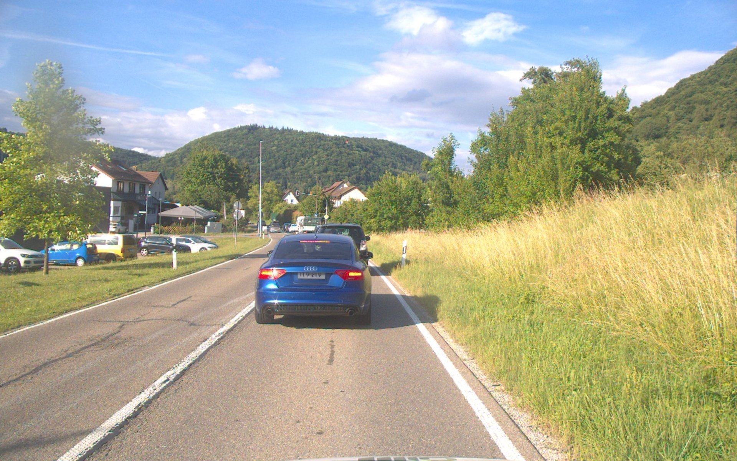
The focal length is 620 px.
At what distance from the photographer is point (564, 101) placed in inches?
1186

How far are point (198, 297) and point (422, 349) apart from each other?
6.81 meters

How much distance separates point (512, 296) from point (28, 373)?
27.7 feet

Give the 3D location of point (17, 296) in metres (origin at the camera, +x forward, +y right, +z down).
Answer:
(15.24, -8.77, 1.63)

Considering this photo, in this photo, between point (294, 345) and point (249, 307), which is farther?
point (249, 307)

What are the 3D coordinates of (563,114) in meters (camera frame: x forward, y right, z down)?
(30.33, 9.26, -5.23)

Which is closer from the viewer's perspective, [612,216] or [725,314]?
[725,314]

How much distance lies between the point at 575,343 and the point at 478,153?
3020 cm

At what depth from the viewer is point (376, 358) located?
735cm

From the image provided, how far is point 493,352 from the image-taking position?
7.10 meters

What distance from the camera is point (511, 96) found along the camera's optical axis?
35.5 m

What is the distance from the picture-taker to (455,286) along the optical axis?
44.8ft

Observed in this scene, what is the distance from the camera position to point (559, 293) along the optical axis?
1074cm

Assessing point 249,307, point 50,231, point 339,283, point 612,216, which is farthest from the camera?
point 50,231

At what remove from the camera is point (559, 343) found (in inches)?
267

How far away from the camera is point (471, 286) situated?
13.9m

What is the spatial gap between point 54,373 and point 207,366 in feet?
4.88

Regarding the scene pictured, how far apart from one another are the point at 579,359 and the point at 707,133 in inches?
2403

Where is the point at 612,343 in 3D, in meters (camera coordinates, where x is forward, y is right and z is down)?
(7.57, 2.91, 1.35)

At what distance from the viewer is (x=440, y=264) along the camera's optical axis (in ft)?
63.6

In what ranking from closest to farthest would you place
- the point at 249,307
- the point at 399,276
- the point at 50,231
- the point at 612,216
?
1. the point at 249,307
2. the point at 612,216
3. the point at 399,276
4. the point at 50,231

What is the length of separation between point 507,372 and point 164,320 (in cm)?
578

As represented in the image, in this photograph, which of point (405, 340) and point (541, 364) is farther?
point (405, 340)
